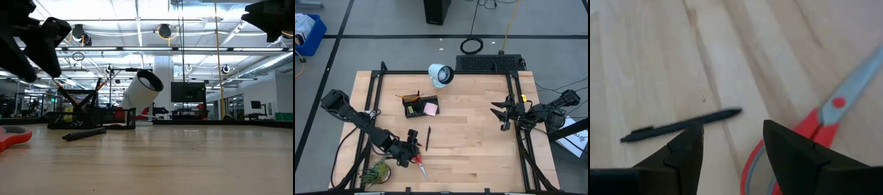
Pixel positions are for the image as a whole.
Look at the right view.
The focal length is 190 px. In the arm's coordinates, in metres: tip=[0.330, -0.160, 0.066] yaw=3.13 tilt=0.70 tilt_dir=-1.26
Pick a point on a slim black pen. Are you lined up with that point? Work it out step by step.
Slim black pen: at (682, 123)
Spot straight below the gripper: (745, 136)
Offset right in the image ≈ -0.066 m
Offset up in the image ≈ 0.015 m
Image right, in the arm's axes = (cos(yaw), sin(yaw)) = (cos(3.13), sin(3.13)) = (-1.000, 0.012)
Image up, in the arm's axes = (-sin(yaw), cos(yaw)) = (-0.012, -1.000)
Move = offset right × image right + offset up × image up = -0.066 × (-1.000, 0.012) + 0.015 × (-0.012, -1.000) = (0.066, -0.016) m
Target = tip + move = (0.330, -0.160) + (0.066, -0.016) = (0.396, -0.176) m
Distance to move = √(0.066² + (-0.016)²) = 0.068 m
Lined up (within 0.02 m)? 0.068 ≥ 0.02, so no
